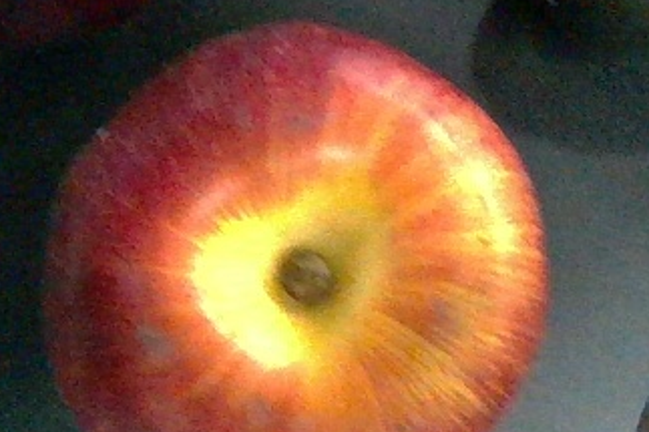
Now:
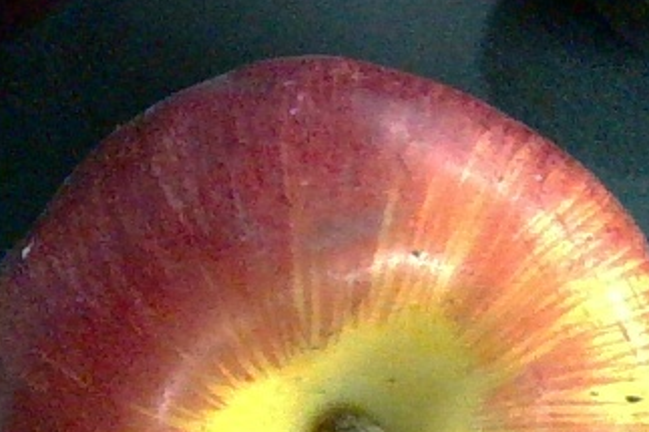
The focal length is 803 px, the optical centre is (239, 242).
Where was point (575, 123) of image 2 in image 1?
[542, 110]
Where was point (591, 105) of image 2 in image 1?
[556, 96]
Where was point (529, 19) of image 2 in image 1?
[509, 27]
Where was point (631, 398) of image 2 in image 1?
moved
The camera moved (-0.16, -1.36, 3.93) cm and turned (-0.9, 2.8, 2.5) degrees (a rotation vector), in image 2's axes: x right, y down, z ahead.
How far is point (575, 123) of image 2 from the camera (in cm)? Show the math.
Match in image 1: (542, 110)
Lens distortion: small
With the camera's turn undone = (542, 110) rotated by (0.9, -2.8, -2.5) degrees = (493, 87)
Shift in x = 493 - 575 = -82 px
Pixels from centre = 493 - 239 = 254 px
Depth = (focal length * move right - pixels from centre * move ahead) / shift = (803 * (-0.16) - 254 * 3.93) / (-82) = (-128.48 - 998.22) / (-82) = -1126.7 / (-82) = 13.7 cm
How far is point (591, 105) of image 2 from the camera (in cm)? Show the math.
Match in image 1: (556, 96)
Lens distortion: small
With the camera's turn undone = (556, 96) rotated by (0.9, -2.8, -2.5) degrees = (506, 73)
Shift in x = 506 - 591 = -85 px
Pixels from centre = 506 - 239 = 267 px
Depth = (focal length * move right - pixels from centre * move ahead) / shift = (803 * (-0.16) - 267 * 3.93) / (-85) = (-128.48 - 1049.31) / (-85) = -1177.79 / (-85) = 13.9 cm
